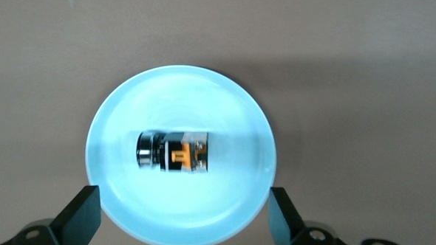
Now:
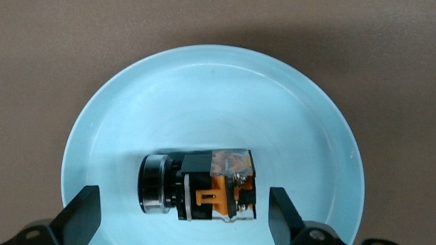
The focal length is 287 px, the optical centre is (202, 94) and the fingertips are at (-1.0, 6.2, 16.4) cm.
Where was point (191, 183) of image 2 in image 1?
[169, 147]
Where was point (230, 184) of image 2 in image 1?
[193, 148]
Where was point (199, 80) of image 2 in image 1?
[178, 86]
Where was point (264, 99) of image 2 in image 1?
[218, 101]
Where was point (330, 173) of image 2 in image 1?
[258, 149]
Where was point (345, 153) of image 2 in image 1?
[266, 137]
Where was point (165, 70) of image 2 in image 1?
[156, 79]
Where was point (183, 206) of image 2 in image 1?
[164, 161]
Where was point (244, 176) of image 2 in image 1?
[201, 144]
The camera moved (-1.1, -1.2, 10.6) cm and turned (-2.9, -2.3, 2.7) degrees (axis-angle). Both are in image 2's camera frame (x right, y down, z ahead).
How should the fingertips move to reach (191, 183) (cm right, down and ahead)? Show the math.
In image 1: (169, 147)
Lens distortion: small
Without the rotation = (169, 147) rotated by (2.9, 2.3, -2.7) degrees = (183, 133)
Disparity in y = 133 - 183 = -50 px
Pixels from centre = 133 - 94 = 39 px
Depth = (focal length * move down - pixels from centre * move ahead) / disparity = (287 * (-1.2) - 39 * 10.6) / (-50) = (-344.4 - 413.4) / (-50) = -757.8 / (-50) = 15.2 cm
Right of the camera = (x - centre x) * depth / focal length = (191 - 202) * 15.2 / 287 = -0.6 cm
Down from the camera = (y - centre y) * depth / focal length = (183 - 94) * 15.2 / 287 = 4.7 cm
From the fingertips = (right, down, depth) - fingertips = (-0.6, 4.7, 15.2) - (-1.0, 6.2, 16.4) = (0.4, -1.5, -1.2) cm
Between the fingers? maybe
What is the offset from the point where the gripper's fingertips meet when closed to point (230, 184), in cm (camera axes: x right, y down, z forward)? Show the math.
In image 1: (193, 148)
Lens distortion: small
Without the rotation = (193, 148) rotated by (2.9, 2.3, -2.7) degrees = (207, 133)
Disparity in y = 133 - 184 = -51 px
Pixels from centre = 133 - 94 = 39 px
Depth = (focal length * move down - pixels from centre * move ahead) / disparity = (287 * (-1.2) - 39 * 10.6) / (-51) = (-344.4 - 413.4) / (-51) = -757.8 / (-51) = 14.9 cm
Right of the camera = (x - centre x) * depth / focal length = (230 - 202) * 14.9 / 287 = 1.5 cm
Down from the camera = (y - centre y) * depth / focal length = (184 - 94) * 14.9 / 287 = 4.7 cm
From the fingertips = (right, down, depth) - fingertips = (1.5, 4.7, 14.9) - (-1.0, 6.2, 16.4) = (2.5, -1.5, -1.5) cm
Between the fingers? maybe
